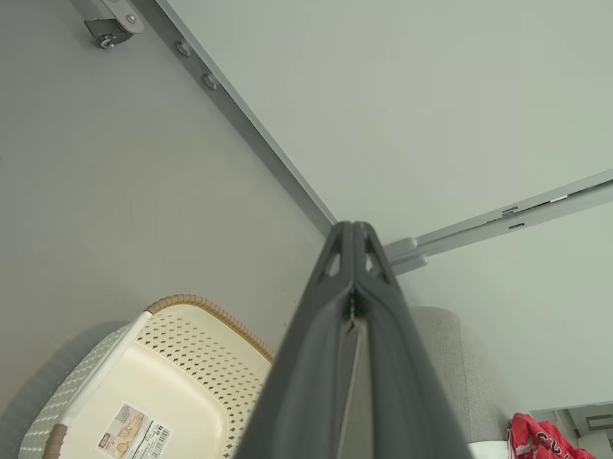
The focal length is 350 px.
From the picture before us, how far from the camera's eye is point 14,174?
48.4 centimetres

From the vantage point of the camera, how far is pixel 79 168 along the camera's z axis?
55.6 centimetres

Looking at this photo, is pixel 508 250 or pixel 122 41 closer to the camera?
pixel 122 41

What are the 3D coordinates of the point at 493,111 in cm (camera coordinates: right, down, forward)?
(38.9, -24.8, 68.3)

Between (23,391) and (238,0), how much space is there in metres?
0.722

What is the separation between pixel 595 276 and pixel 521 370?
0.484 m

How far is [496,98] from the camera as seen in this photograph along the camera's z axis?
2.189 feet

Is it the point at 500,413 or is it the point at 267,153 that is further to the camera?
the point at 267,153

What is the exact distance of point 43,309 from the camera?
453 millimetres

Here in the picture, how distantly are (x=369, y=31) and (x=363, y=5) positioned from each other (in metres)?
0.045

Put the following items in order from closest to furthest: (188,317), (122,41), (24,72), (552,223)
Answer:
(188,317) → (24,72) → (122,41) → (552,223)

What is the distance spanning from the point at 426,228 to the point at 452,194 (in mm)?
119

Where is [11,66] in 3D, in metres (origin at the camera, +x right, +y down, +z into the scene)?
(-0.429, -0.239, 0.528)

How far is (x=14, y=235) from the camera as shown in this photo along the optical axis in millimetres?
459

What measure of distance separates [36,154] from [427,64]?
678mm

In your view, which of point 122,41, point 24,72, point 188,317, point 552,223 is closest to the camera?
point 188,317

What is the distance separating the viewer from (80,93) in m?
0.602

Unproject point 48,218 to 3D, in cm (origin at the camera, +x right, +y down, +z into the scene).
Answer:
(-35.2, -1.4, 49.8)

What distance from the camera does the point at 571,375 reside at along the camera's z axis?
1.099 meters

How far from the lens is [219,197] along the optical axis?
30.30 inches

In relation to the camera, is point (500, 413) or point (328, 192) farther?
point (328, 192)

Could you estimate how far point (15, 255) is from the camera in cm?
45.2

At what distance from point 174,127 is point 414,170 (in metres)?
0.538
